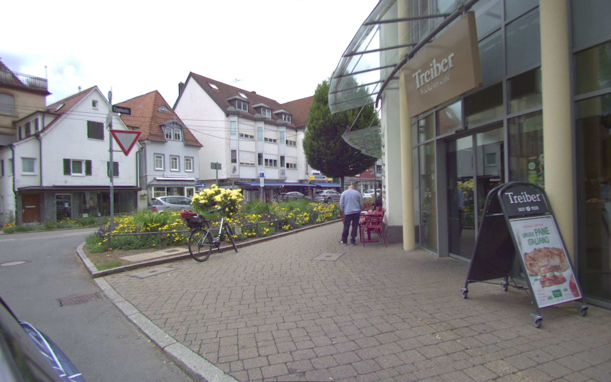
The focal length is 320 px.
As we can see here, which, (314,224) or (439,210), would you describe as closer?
(439,210)

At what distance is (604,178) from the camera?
3.61 m

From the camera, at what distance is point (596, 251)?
3.67 meters

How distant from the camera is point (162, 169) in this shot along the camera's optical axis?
28973 millimetres

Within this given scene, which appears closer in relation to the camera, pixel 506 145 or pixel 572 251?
pixel 572 251

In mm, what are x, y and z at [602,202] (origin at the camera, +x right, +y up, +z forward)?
(3324, -132, 3493)

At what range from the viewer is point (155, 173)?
28288mm

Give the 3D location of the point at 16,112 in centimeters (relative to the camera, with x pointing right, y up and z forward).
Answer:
(-2285, 606, 2549)

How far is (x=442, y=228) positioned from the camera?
6247mm

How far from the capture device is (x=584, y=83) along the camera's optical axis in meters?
3.66

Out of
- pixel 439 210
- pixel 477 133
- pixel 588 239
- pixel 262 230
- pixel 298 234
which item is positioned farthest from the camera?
pixel 298 234

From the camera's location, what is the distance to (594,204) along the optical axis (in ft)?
12.0

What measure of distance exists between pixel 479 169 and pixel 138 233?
8.25 meters

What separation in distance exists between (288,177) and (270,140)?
5.53m

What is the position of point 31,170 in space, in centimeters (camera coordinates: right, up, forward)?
(-1840, 132, 2171)

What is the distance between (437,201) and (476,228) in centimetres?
171

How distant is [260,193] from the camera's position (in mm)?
35925

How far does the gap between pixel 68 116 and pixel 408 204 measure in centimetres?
2565

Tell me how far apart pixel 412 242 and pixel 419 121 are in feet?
8.64

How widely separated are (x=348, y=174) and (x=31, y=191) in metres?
20.6

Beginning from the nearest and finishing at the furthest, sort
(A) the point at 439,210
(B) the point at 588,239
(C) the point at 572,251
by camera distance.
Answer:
(C) the point at 572,251, (B) the point at 588,239, (A) the point at 439,210

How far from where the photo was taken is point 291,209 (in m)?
14.3

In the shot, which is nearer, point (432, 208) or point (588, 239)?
point (588, 239)
